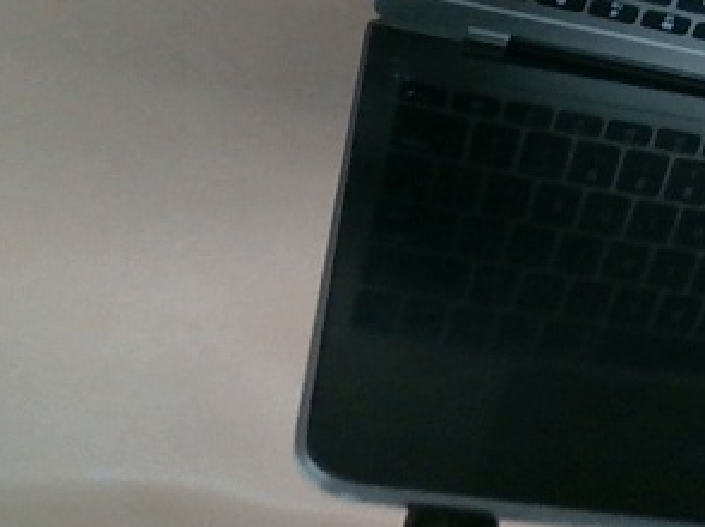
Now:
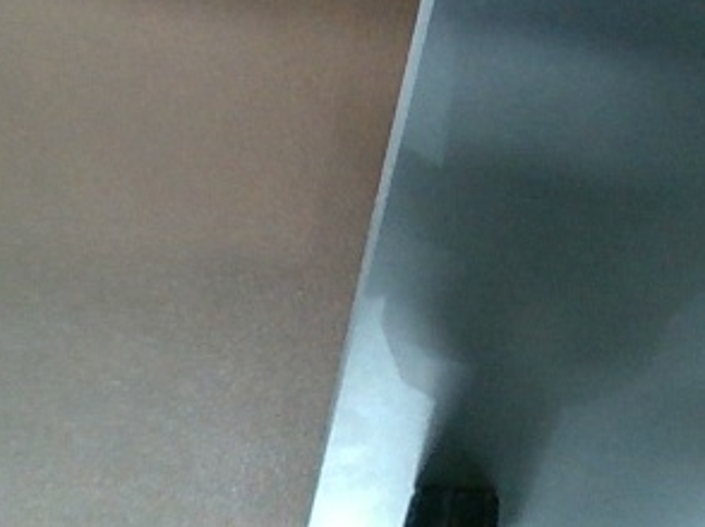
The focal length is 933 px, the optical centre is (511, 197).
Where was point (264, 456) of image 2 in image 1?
out of view
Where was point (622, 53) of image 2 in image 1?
out of view
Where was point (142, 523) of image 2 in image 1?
out of view
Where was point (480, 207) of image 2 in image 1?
out of view
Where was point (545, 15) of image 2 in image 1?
out of view
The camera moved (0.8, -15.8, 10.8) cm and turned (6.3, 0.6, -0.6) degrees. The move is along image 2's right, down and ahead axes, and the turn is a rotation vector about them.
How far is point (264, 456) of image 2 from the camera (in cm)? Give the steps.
Same point in image 1: out of view, so can't triangulate
Depth ≈ 16.2 cm
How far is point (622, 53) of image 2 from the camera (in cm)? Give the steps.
Same point in image 1: out of view, so can't triangulate
Depth ≈ 11.9 cm
